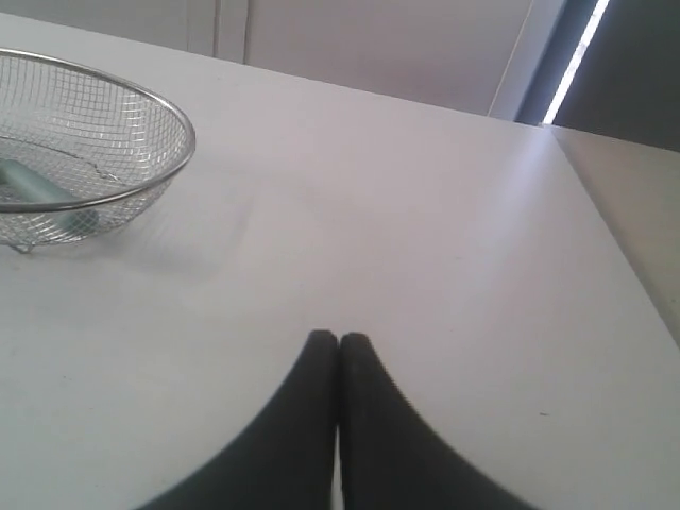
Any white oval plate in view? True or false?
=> false
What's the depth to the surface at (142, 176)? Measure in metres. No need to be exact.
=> 0.41 meters
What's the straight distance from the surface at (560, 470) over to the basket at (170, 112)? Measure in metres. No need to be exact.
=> 0.36 meters
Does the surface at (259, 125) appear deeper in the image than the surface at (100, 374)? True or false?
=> true
